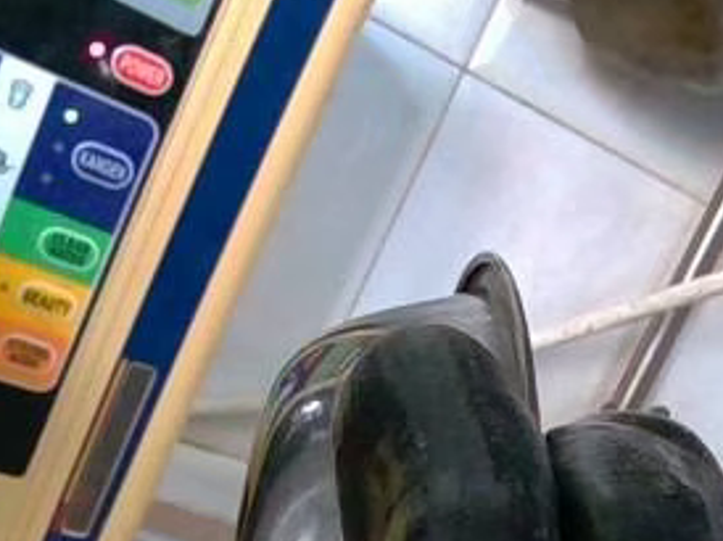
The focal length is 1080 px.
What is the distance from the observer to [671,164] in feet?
1.957

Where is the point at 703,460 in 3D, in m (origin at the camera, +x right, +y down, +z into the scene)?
(0.029, 0.016, 0.086)

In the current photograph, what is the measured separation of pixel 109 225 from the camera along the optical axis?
35.4 cm

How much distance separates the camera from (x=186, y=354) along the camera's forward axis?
1.234ft

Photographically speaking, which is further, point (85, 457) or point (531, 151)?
point (531, 151)

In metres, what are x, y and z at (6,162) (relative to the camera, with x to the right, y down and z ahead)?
(-0.108, -0.032, 0.339)

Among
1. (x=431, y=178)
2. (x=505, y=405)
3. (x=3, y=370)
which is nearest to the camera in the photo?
(x=505, y=405)

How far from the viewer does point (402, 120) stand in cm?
55.4

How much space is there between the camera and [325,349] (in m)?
0.137

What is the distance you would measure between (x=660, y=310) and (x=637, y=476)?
0.486m

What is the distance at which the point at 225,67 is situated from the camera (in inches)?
13.93

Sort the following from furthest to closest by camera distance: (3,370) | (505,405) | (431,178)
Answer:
(431,178)
(3,370)
(505,405)

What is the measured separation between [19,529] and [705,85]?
36.1 cm

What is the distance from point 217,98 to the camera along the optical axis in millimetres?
355

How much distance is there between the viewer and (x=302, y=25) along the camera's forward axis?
0.360 meters

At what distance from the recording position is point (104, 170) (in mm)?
349

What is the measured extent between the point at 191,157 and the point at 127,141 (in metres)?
0.020

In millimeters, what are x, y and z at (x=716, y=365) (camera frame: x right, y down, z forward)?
(213, 57, 623)

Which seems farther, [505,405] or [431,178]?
[431,178]

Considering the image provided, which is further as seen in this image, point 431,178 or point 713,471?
point 431,178

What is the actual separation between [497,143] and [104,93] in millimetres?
273

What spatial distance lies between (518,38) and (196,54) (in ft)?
0.844
